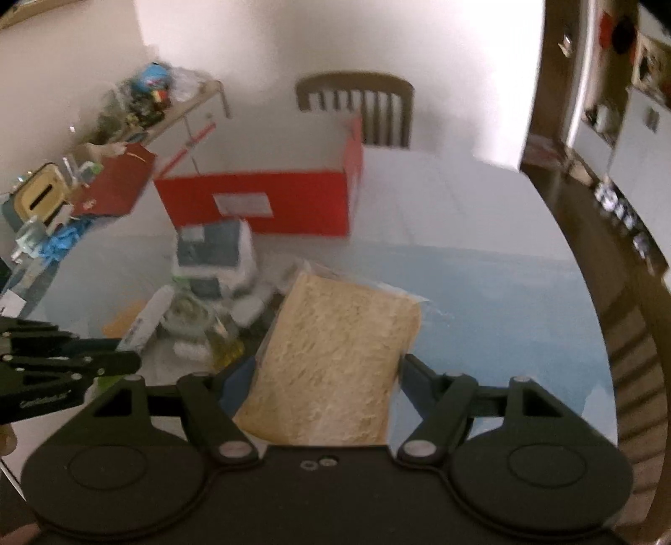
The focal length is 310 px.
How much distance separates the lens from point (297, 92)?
1043 mm

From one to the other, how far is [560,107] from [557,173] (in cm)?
79.7

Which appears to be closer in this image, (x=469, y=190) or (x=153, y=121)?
(x=469, y=190)

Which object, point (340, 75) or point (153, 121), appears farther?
point (340, 75)

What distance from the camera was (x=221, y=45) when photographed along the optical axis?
93.9 cm

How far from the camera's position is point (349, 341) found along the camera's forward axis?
0.479 feet

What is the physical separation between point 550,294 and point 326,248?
306 millimetres

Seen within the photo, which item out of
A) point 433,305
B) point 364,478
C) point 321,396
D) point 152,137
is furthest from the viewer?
point 152,137

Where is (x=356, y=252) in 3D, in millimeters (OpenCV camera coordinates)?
(36, -45, 403)

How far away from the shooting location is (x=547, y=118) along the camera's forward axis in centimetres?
205.8

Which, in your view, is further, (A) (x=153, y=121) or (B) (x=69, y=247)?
(A) (x=153, y=121)

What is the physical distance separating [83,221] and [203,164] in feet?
1.074

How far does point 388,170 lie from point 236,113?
1013 millimetres

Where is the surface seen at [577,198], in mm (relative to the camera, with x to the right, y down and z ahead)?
(1828, -647, 1692)

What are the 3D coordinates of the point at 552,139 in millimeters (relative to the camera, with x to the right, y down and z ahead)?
(2157, -1418, 2189)

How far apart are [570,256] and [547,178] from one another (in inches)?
84.14

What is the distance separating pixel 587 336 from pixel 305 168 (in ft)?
1.772

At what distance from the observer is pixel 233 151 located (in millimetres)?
555

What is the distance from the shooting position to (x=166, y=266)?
0.422m

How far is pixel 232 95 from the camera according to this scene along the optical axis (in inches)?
44.44

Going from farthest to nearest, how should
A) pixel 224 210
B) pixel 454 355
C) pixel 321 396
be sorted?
pixel 224 210 > pixel 454 355 > pixel 321 396

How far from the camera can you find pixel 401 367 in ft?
0.431

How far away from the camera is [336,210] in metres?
0.382
